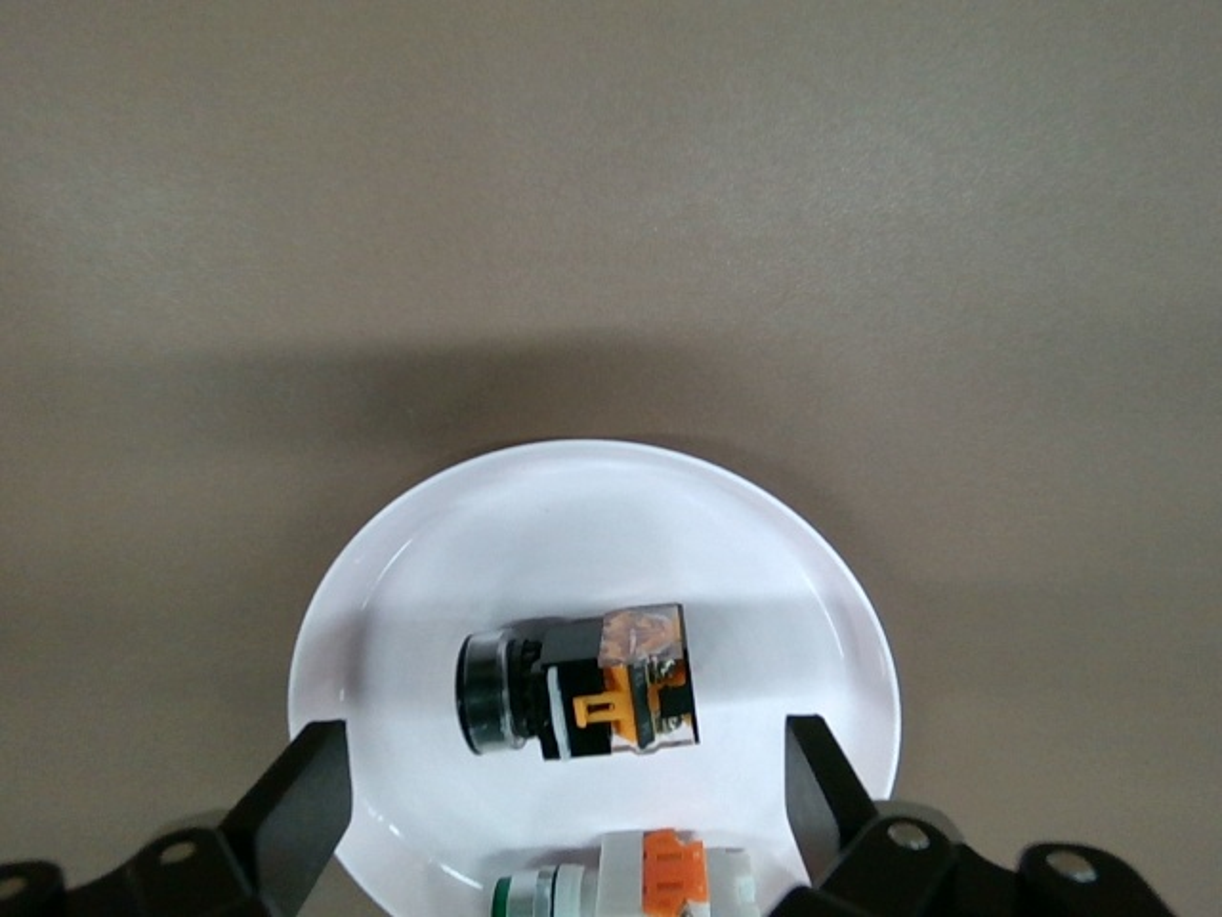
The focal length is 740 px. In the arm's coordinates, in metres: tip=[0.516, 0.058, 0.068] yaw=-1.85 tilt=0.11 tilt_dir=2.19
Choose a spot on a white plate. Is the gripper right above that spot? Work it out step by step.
White plate: pixel (569, 526)
Going straight down, the gripper lands at: (586, 640)
Offset right in the image ≈ -0.007 m
Offset up in the image ≈ 0.027 m
Image right, in the arm's axes = (cos(yaw), sin(yaw)) = (cos(-1.85), sin(-1.85)) = (-0.276, -0.961)
Image up, in the arm's axes = (-sin(yaw), cos(yaw)) = (0.961, -0.276)
Move = offset right × image right + offset up × image up = -0.007 × (-0.276, -0.961) + 0.027 × (0.961, -0.276) = (0.028, -0.001) m
Target = tip + move = (0.516, 0.058) + (0.028, -0.001) = (0.544, 0.057) m
Length of the move = √(0.028² + (-0.001)²) = 0.028 m
Lined up (within 0.02 m)? 0.028 ≥ 0.02, so no
